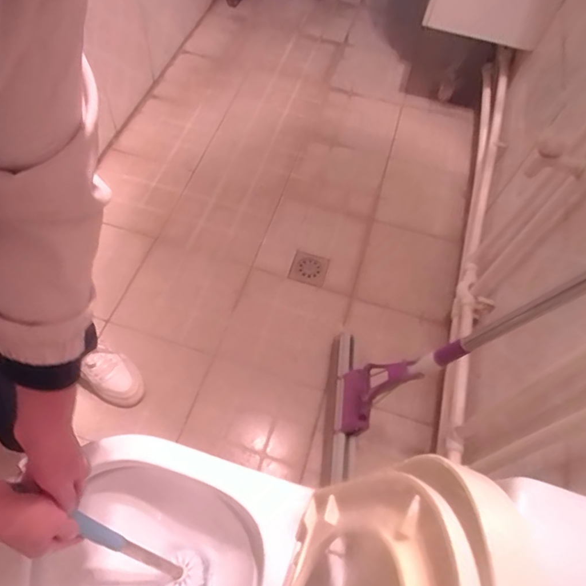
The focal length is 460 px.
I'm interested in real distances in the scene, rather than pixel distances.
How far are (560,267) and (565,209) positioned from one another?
134mm

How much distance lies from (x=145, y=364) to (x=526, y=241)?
982mm

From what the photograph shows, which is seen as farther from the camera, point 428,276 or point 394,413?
point 428,276

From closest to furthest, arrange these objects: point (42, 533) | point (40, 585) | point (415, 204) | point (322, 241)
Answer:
point (42, 533) → point (40, 585) → point (322, 241) → point (415, 204)

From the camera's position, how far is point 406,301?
1.319 metres

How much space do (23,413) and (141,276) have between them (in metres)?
0.932

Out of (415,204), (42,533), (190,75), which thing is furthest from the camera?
(190,75)

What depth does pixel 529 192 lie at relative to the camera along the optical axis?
115.4 cm

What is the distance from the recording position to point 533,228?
1102mm

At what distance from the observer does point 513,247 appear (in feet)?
3.796

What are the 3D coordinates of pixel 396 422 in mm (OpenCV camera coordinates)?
(248, 316, 1102)

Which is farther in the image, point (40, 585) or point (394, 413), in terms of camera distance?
point (394, 413)

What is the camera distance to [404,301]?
4.330ft

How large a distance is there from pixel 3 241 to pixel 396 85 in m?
1.739

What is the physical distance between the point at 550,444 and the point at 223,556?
1.813ft

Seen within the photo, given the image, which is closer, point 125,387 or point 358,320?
point 125,387

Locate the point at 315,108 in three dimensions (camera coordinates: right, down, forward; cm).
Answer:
(7.8, -67.5, 174.3)

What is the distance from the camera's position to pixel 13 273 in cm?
35.2

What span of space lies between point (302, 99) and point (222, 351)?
106.2 cm

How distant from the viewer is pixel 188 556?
2.487 ft

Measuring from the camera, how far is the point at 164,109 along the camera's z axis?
168.8cm

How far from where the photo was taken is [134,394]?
106.2 cm

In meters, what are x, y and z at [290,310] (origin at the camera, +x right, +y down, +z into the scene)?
(-0.010, 0.052, 1.270)
